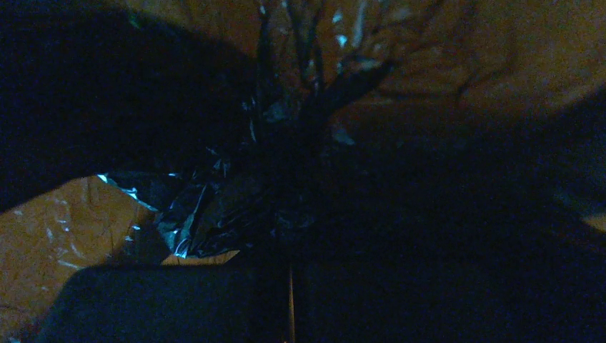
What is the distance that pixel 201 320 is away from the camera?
0.031 m

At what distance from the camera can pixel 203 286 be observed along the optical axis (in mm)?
33

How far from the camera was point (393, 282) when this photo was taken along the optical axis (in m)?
0.034

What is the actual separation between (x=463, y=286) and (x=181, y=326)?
0.030 meters

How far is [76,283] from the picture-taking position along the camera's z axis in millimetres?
33

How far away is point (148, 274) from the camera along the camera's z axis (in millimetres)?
34

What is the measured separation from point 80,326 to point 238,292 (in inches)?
0.63

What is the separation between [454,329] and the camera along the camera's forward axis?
0.031 m

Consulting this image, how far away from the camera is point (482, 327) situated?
3.1 centimetres

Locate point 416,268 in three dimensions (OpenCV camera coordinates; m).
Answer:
(0.013, 0.011, 0.035)

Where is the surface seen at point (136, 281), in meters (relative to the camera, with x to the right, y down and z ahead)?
(-0.018, 0.012, 0.033)

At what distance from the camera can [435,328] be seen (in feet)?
0.101

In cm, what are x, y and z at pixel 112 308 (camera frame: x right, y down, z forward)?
(-1.9, 1.4, 3.2)

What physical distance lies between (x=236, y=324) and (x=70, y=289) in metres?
0.018

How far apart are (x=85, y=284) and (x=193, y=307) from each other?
0.013 meters

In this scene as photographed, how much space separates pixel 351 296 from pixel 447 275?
1.1cm

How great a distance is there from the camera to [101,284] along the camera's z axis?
0.033 meters
